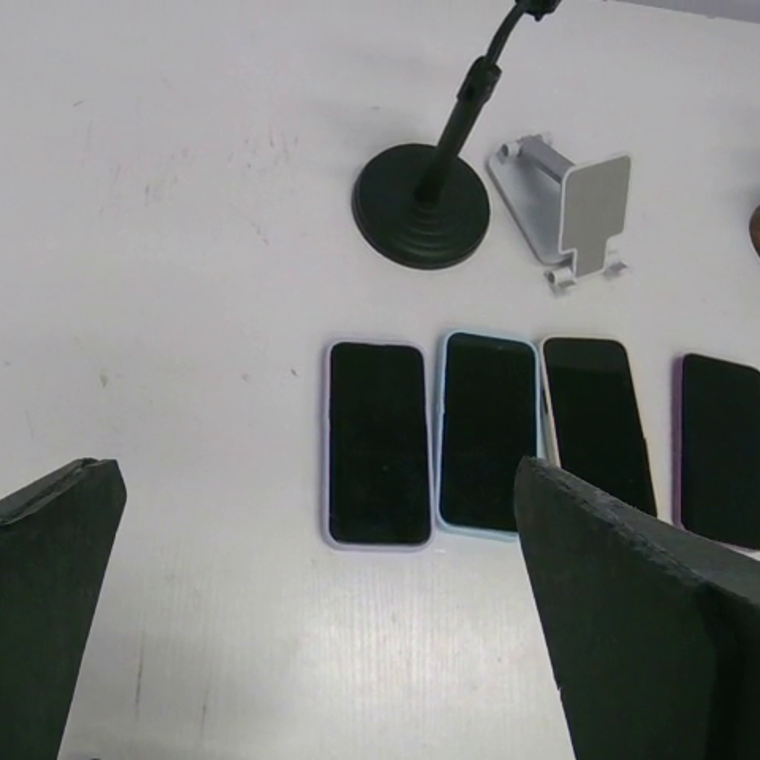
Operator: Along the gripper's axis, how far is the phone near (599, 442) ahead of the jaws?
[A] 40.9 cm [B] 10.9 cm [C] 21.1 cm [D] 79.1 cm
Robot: C
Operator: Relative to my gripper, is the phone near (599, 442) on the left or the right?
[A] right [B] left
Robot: A
